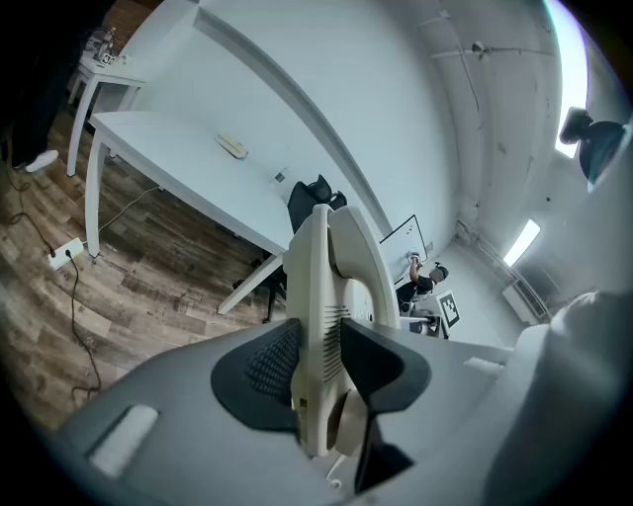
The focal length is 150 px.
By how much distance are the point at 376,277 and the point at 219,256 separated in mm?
1375

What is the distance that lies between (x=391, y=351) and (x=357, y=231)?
87 millimetres

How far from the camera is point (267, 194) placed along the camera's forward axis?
2.978 feet

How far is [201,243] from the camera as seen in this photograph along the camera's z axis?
1058mm

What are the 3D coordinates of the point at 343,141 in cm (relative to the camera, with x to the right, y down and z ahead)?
(24.2, -106.2, 125.1)

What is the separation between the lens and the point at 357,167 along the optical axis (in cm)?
146.8

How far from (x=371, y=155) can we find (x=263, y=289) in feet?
5.847

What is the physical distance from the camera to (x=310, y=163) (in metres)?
1.413

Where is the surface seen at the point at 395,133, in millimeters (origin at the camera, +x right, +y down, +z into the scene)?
(867, -1334, 1329)

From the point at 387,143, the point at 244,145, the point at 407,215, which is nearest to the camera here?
the point at 244,145

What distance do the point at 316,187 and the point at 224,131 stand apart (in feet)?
3.251

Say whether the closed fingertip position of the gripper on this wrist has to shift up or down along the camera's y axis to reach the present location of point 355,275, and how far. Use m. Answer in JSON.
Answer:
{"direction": "up", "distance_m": 0.034}

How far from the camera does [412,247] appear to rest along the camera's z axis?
203.0cm

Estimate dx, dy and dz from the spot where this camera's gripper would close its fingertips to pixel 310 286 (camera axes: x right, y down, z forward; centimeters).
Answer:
(-1.5, -2.6, 0.4)

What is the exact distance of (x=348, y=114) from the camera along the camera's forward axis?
109.9 cm

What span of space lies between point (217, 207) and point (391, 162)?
1.862 metres

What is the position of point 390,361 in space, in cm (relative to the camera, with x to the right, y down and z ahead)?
(3.6, 5.6, 6.2)

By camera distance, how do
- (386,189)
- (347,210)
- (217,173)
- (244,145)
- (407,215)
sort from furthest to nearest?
(407,215) > (386,189) > (244,145) > (217,173) > (347,210)

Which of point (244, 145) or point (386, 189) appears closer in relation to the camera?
point (244, 145)

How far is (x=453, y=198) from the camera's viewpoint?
2.309 meters

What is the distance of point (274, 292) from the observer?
1267mm

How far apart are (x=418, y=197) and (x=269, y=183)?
2149 millimetres

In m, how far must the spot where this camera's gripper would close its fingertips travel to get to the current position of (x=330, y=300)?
0.015

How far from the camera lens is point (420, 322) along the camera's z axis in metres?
0.208

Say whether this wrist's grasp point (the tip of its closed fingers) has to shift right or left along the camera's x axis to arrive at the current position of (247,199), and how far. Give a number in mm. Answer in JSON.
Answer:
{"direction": "left", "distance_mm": 339}

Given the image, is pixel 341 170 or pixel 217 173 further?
pixel 341 170

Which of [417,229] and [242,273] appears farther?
[417,229]
